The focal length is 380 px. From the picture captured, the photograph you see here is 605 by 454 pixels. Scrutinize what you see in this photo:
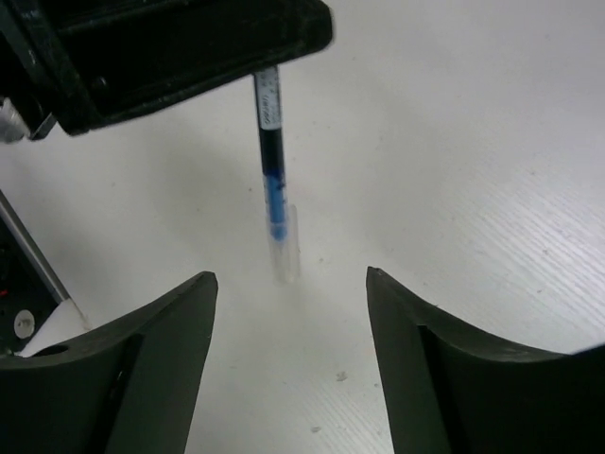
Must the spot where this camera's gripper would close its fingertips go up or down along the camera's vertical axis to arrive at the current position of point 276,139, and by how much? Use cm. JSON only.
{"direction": "up", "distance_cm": 5.8}

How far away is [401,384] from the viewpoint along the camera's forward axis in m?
0.100

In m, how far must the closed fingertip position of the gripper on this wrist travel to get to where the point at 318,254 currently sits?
0.161

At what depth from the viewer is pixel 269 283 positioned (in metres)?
0.320

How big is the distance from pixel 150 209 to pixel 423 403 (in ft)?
1.140

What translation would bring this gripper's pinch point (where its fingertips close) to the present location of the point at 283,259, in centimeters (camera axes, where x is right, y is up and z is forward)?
(-1.3, -0.6, 16.9)

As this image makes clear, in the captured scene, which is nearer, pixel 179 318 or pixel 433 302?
pixel 179 318

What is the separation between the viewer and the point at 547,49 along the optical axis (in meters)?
0.275

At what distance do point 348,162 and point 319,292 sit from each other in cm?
11.1

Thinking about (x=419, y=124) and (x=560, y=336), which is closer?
(x=560, y=336)

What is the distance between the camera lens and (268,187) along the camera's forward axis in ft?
0.556

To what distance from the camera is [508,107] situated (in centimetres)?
27.8

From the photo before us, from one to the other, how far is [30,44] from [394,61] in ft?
0.932

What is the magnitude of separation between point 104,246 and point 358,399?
0.291 m

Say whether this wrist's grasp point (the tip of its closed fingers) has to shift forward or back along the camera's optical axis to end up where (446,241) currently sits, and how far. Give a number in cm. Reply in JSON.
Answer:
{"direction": "forward", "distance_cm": 13.0}

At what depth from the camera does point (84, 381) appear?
0.201ft

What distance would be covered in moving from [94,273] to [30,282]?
0.081 metres

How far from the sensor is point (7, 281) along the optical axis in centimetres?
40.5

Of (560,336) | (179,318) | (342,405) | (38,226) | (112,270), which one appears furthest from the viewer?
(38,226)

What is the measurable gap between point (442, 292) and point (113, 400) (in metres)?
0.246

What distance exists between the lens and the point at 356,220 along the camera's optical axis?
303mm

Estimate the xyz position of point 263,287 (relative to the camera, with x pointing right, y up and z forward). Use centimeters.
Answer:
(-3.5, -4.9, 32.1)

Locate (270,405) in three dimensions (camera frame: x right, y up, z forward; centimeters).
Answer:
(-2.7, -14.3, 30.3)

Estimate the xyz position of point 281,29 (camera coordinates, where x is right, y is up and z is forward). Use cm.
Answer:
(-0.7, 6.3, 11.7)

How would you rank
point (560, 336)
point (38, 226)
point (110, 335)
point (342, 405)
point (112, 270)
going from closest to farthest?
point (110, 335) → point (560, 336) → point (342, 405) → point (112, 270) → point (38, 226)

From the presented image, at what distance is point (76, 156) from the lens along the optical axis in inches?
16.49

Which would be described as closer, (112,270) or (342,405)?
(342,405)
